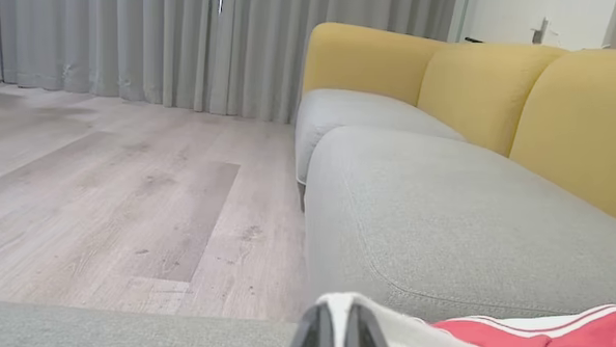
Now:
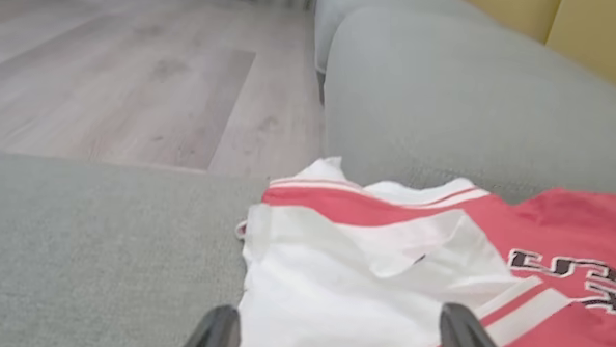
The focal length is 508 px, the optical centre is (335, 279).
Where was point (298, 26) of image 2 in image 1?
[280, 139]
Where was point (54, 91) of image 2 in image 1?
[43, 207]
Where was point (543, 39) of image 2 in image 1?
[507, 153]
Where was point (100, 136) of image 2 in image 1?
[85, 251]
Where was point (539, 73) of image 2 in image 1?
[505, 190]
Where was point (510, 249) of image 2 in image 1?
out of view
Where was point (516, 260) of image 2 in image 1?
out of view
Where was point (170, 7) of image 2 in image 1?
[159, 124]
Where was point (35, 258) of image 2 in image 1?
out of view
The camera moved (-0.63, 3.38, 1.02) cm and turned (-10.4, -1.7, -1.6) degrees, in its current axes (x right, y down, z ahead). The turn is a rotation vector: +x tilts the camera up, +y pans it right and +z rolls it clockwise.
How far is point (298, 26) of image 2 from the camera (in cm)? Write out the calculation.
Same point in image 1: (280, 139)
Lens distortion: small
Without the rotation = (280, 139) rotated by (10.4, 1.7, 1.6) degrees = (297, 32)
Disparity in y = 32 − 26 = 6 px, too small to triangulate
Estimated depth ≈ 271.3 cm
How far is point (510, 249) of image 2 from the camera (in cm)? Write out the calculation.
Same point in image 1: out of view, so can't triangulate
Estimated depth ≈ 27.7 cm
